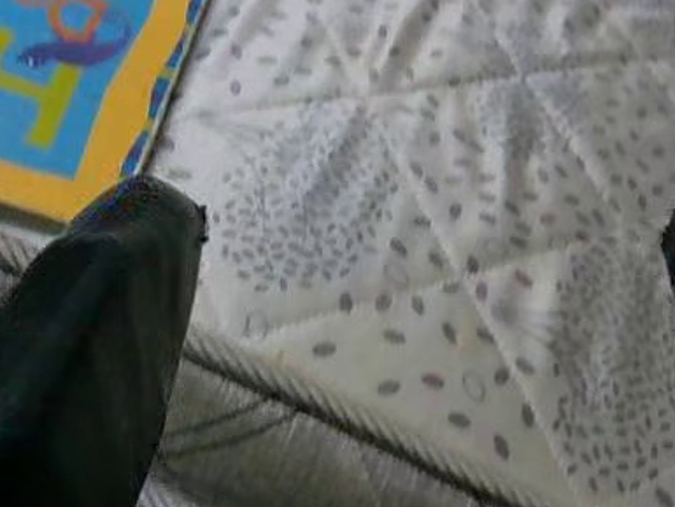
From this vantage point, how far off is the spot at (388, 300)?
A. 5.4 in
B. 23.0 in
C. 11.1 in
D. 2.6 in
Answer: C.
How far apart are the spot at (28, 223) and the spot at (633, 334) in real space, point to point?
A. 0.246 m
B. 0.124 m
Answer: A.
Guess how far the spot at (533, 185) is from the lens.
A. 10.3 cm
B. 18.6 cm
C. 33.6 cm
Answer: C.
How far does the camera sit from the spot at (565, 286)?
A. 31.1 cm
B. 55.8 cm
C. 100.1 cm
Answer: A.
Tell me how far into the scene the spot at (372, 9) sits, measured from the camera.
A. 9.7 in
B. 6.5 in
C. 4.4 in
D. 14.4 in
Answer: D.
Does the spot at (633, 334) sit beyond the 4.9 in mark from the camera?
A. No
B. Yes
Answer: B.
